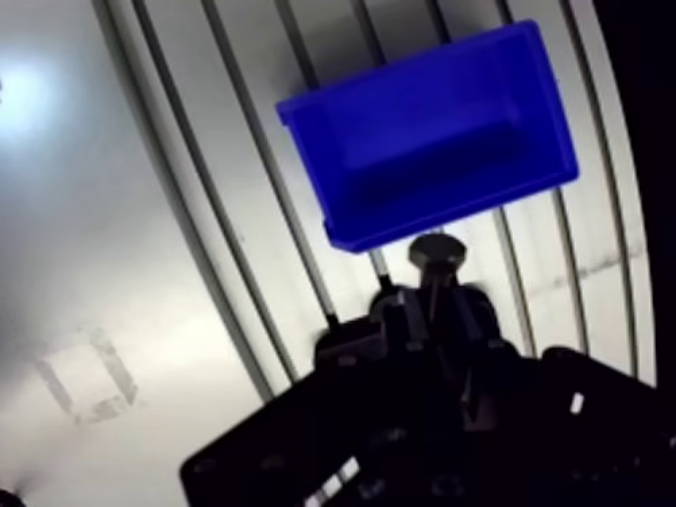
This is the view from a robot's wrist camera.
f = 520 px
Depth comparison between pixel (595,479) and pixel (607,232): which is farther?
Pixel (607,232)

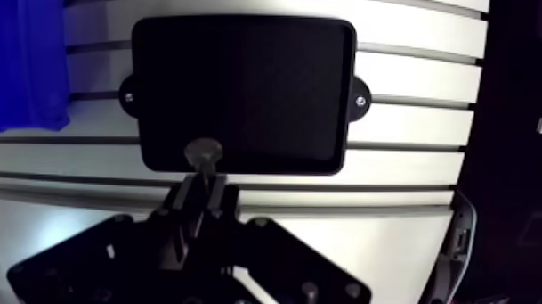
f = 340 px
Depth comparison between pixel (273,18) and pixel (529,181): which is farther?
Pixel (529,181)

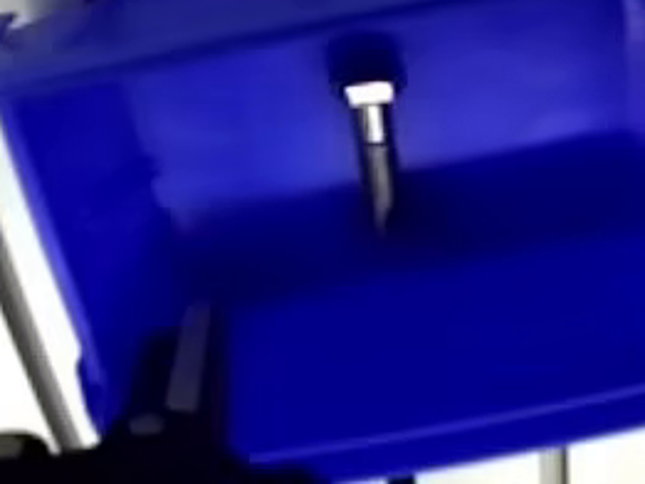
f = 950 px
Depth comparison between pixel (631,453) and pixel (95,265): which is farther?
Pixel (631,453)

